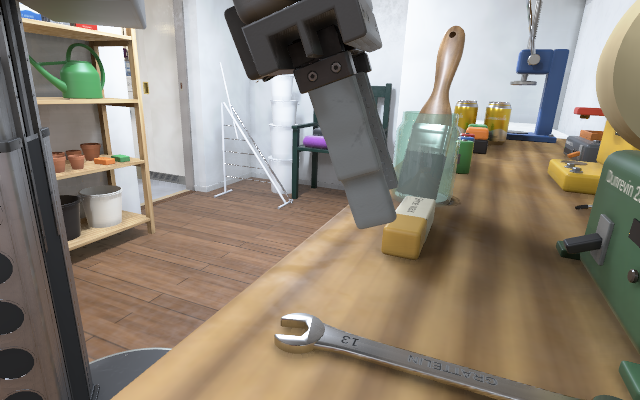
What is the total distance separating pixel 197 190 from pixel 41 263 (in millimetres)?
3038

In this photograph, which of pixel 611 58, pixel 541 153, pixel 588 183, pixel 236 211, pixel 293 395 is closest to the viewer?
pixel 293 395

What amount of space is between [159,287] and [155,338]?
0.42 metres

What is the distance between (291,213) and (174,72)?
1.79 m

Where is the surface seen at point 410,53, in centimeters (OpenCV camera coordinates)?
(63.7, -103.1, 254.4)

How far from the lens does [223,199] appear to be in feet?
10.97

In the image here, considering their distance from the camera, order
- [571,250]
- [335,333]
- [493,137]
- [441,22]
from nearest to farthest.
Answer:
[335,333], [571,250], [493,137], [441,22]

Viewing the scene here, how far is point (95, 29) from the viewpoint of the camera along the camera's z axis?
1.99 metres

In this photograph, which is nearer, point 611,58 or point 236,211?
point 611,58

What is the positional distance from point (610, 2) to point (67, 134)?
3.01 meters

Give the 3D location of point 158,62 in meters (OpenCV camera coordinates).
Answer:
(-1.552, -1.321, 3.474)

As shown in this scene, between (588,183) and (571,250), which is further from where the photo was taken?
(588,183)

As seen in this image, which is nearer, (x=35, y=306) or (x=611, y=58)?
(x=611, y=58)

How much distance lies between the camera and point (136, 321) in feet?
5.18

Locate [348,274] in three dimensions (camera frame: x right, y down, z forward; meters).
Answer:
(0.022, 0.057, 0.277)

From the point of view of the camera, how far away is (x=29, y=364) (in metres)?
0.63

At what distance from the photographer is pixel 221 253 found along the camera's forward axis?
225.7 centimetres

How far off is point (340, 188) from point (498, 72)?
1.87 metres

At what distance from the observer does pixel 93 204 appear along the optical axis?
220.5 cm

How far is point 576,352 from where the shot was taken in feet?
0.66

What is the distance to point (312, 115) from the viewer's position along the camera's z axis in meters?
3.74

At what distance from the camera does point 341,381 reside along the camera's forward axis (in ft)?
0.57

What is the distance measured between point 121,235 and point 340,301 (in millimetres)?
2616
